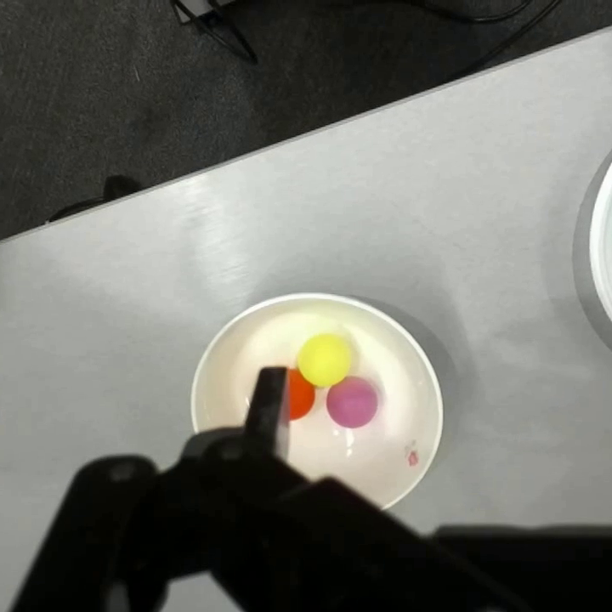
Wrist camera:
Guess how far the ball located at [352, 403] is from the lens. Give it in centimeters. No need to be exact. 46 cm
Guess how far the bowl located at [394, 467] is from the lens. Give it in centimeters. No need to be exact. 46 cm
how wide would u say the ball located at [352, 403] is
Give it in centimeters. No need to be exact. 4 cm
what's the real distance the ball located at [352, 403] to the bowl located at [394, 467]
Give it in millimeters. 57 mm
